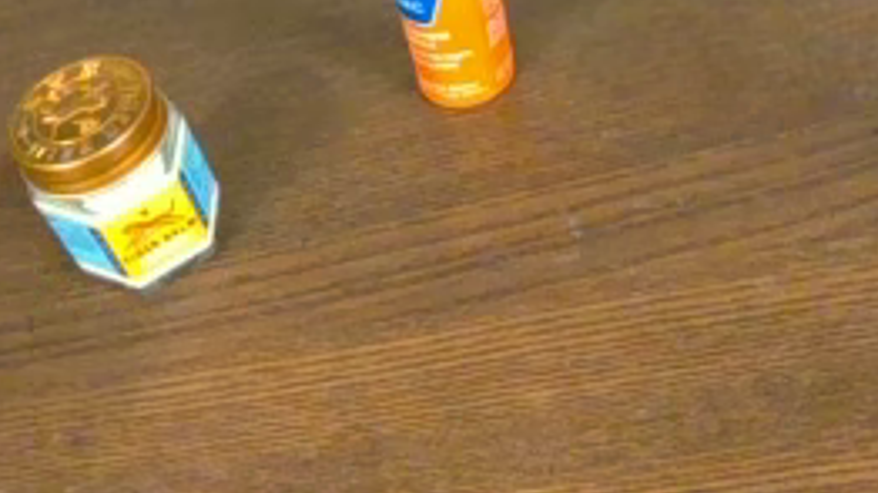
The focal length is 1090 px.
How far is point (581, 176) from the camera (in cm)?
28.0
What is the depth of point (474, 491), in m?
0.23
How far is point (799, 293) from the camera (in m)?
0.24
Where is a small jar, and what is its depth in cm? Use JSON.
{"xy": [105, 145], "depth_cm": 26.1}
